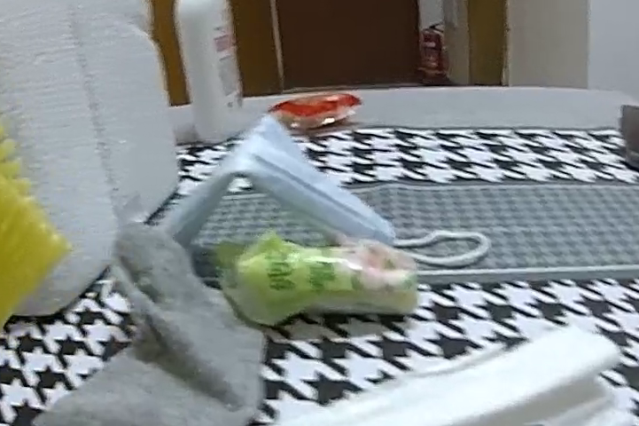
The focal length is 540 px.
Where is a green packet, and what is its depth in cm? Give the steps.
Location: (321, 277)
Edge pixels: (221, 285), (416, 266)
Size in the image = √((416 − 221)² + (285 − 266)²) = 196 px
Real size ≈ 8.1 cm
Depth = focal length × real size ÷ size in the image = 540 × 8.1 ÷ 196 = 22.3 cm
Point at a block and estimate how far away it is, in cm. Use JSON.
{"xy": [64, 95], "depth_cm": 24.6}
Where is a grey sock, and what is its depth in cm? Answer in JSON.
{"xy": [179, 379], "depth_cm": 20.8}
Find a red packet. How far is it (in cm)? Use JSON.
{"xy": [316, 106], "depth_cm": 46.1}
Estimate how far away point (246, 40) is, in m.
2.866
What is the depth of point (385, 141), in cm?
42.8
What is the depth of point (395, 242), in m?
0.280
